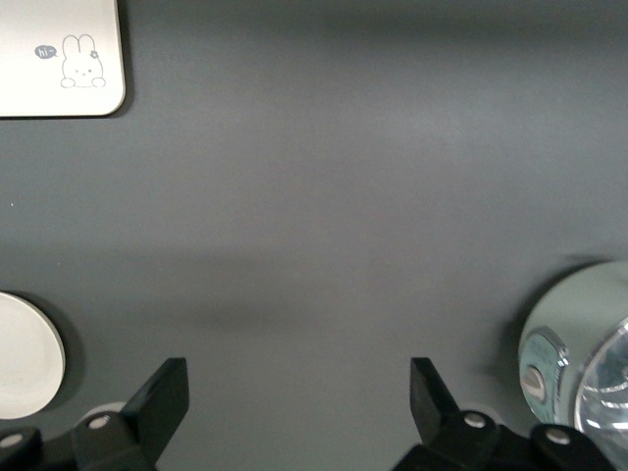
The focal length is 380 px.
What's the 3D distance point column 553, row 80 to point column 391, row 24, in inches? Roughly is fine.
8 inches
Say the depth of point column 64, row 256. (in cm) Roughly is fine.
53 centimeters
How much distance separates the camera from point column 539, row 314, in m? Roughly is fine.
0.47 meters
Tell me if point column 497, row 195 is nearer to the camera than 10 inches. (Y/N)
N
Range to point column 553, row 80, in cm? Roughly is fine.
45 centimeters
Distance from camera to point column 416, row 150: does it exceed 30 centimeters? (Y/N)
Y
